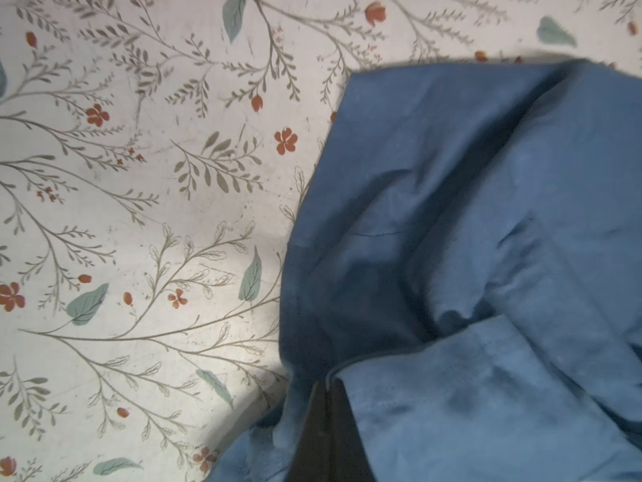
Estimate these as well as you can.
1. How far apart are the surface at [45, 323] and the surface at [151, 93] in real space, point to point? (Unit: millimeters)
160 mm
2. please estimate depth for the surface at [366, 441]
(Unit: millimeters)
124 mm
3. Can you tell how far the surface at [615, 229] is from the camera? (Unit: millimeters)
182 mm
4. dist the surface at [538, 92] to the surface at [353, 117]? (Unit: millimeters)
116 mm
